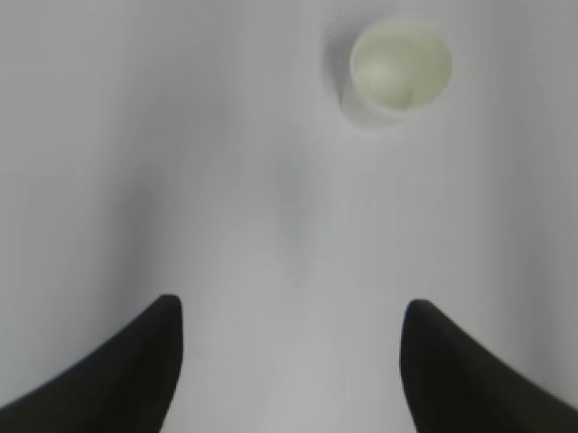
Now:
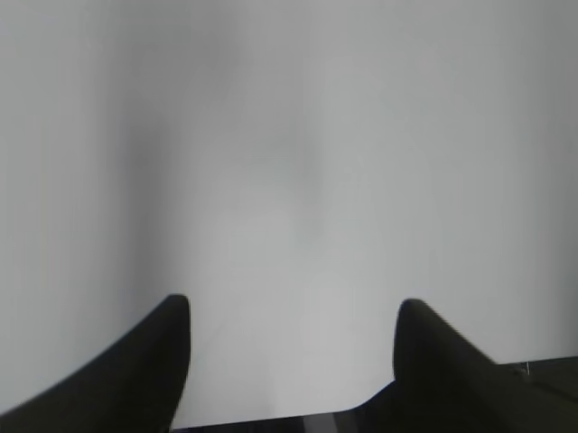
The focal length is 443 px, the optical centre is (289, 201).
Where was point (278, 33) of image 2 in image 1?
[255, 172]
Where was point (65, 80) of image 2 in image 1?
[37, 205]
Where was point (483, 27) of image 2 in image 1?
[453, 180]
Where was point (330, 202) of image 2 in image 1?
[296, 345]
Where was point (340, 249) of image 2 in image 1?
[303, 396]
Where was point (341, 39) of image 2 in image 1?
[317, 181]
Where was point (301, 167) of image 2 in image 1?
[268, 306]
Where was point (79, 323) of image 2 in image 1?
out of view
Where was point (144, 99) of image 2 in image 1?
[116, 228]
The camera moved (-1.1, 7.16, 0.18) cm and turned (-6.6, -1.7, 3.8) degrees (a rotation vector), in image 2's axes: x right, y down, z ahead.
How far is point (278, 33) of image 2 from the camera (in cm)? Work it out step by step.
Match in image 1: (255, 172)
Lens distortion: small
With the camera's turn undone = (255, 172) rotated by (6.6, 1.7, -3.8) degrees = (264, 122)
Parallax in y = 122 - 33 = 89 px
Pixels from centre = 122 - 201 = -79 px
Depth = (focal length * move down - pixels from centre * move ahead) / parallax = (443 * 7.16 - (-79) * 0.18) / 89 = (3171.88 - (-14.22)) / 89 = 3186.1 / 89 = 35.8 cm
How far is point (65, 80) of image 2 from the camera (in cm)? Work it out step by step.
Match in image 1: (37, 205)
Lens distortion: small
With the camera's turn undone = (37, 205) rotated by (6.6, 1.7, -3.8) degrees = (52, 170)
Parallax in y = 170 - 80 = 90 px
Pixels from centre = 170 - 201 = -31 px
Depth = (focal length * move down - pixels from centre * move ahead) / parallax = (443 * 7.16 - (-31) * 0.18) / 90 = (3171.88 - (-5.58)) / 90 = 3177.46 / 90 = 35.3 cm
